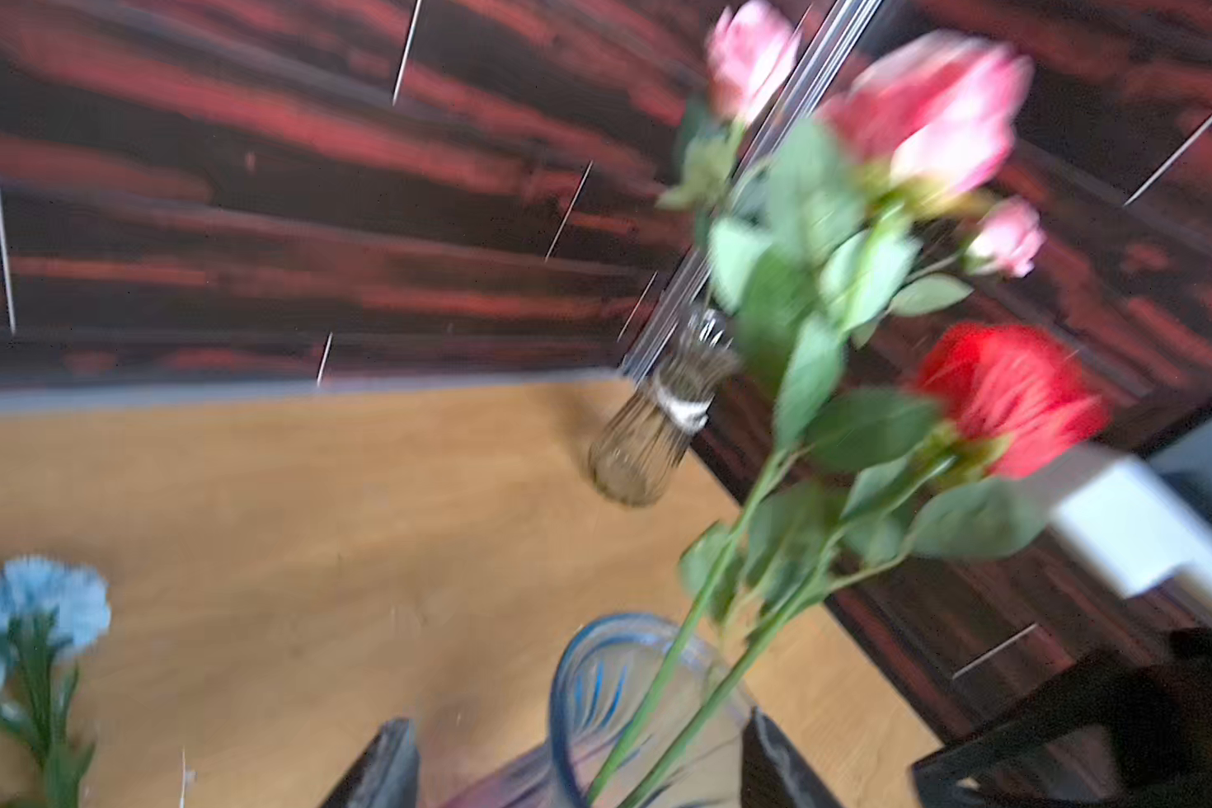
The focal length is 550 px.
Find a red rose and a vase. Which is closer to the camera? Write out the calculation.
Red rose: at (1001, 375), depth ≈ 22.5 cm
Vase: at (638, 451), depth ≈ 61.2 cm
Depths: 22.5 < 61.2
Closer to the camera: red rose
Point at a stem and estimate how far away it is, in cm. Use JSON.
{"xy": [775, 468], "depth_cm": 23.2}
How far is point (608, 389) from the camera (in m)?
0.824
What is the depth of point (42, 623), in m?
0.295
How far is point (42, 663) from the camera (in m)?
0.290
